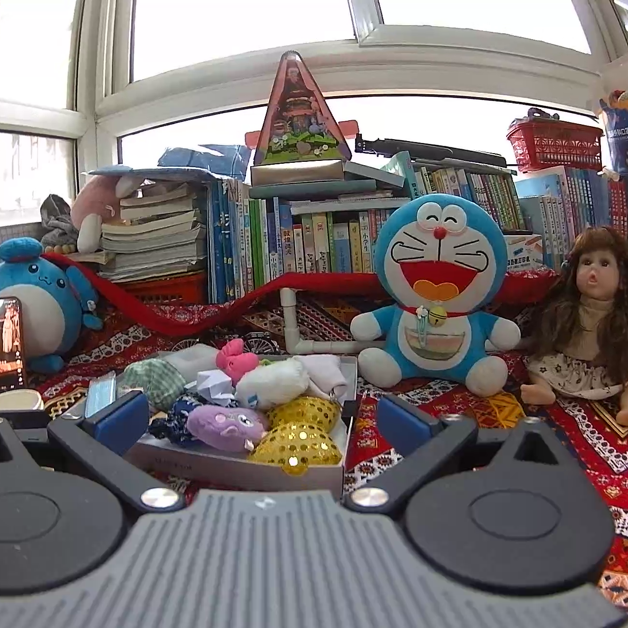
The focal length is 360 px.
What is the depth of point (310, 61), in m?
0.652
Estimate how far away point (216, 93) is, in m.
0.735
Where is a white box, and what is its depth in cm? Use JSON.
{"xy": [204, 463], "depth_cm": 27.7}
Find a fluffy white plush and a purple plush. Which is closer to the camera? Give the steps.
Fluffy white plush: pixel (274, 384), depth ~ 33.7 cm
Purple plush: pixel (223, 428), depth ~ 29.5 cm
Depths: 29.5 < 33.7
Closer: purple plush
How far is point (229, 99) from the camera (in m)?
0.734
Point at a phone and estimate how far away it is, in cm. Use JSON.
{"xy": [3, 365], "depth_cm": 45.0}
